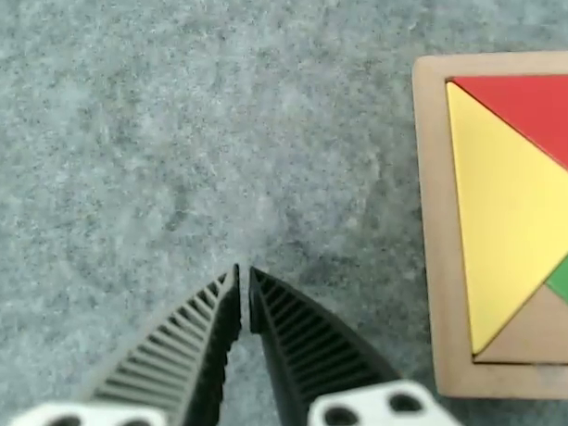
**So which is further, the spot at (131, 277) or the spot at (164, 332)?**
the spot at (131, 277)

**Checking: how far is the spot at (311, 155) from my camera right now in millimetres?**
149 millimetres

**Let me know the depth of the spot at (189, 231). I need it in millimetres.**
146 millimetres

